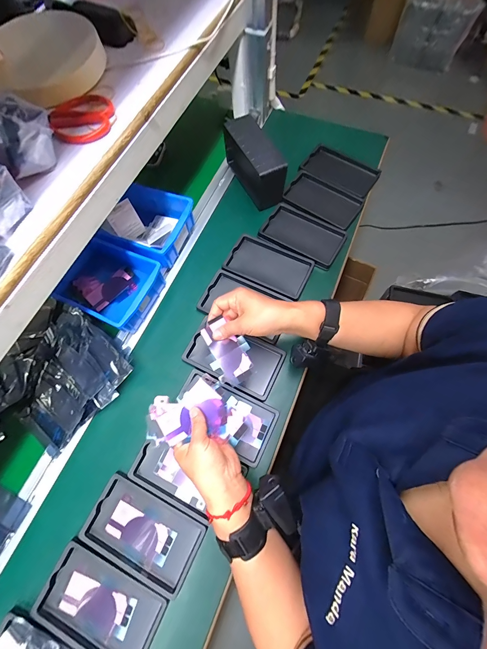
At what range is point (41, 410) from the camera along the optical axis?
444 millimetres

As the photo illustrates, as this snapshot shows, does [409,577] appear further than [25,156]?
No

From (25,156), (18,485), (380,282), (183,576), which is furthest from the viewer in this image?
(380,282)

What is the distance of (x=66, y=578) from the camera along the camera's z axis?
37.6cm

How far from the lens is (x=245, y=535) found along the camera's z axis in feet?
1.026

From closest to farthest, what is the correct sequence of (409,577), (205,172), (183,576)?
(409,577)
(183,576)
(205,172)

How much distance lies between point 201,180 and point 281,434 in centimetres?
63.6

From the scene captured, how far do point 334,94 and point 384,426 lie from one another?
224.5cm

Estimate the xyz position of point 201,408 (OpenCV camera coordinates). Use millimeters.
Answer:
(-59, 118, 383)

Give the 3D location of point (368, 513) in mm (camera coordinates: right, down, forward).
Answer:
(104, 158, 228)

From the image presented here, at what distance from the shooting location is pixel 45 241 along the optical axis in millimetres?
308

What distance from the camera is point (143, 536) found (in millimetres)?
394

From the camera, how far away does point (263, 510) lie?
1.107ft

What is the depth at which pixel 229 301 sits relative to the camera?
15.65 inches

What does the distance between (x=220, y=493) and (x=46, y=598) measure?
0.293m

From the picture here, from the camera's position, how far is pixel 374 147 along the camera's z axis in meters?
0.674

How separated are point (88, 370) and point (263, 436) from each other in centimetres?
29.8

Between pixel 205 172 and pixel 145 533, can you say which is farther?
pixel 205 172

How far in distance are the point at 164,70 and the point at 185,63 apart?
0.040 m

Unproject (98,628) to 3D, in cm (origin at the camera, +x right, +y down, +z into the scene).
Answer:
(-19.0, 39.9, 35.8)

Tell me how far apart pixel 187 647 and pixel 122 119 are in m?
0.712

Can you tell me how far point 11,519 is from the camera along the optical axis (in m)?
0.403

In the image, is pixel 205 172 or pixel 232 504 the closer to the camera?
pixel 232 504
